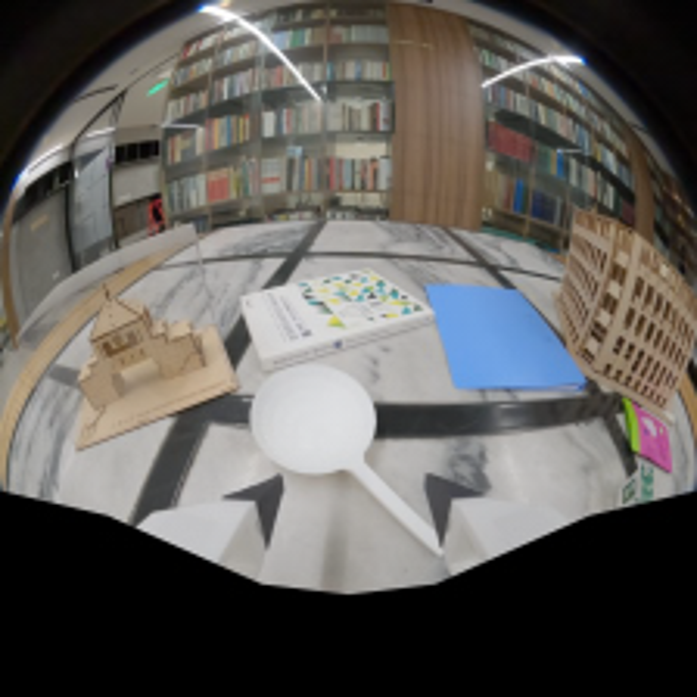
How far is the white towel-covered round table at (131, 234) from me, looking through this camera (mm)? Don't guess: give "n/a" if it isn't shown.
n/a

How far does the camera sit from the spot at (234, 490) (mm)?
207

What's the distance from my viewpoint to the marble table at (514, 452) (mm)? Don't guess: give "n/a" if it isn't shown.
234

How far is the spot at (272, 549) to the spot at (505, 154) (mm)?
2440

